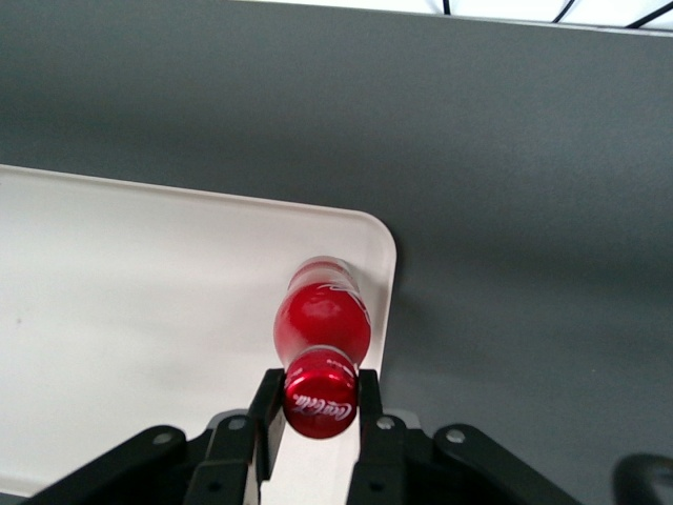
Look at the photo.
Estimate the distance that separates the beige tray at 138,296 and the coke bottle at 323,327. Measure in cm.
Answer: 22.2 centimeters.
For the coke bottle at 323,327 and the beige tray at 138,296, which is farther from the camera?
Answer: The beige tray.
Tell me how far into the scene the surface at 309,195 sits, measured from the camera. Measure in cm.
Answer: 32.8 centimeters.
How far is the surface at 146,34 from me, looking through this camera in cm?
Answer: 33.7 centimeters.
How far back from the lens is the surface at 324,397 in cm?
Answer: 13.5 centimeters.
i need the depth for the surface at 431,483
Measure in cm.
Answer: 9.7 centimeters.
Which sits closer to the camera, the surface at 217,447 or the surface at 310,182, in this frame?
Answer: The surface at 217,447.
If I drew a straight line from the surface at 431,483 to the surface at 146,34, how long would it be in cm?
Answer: 38.6 centimeters.
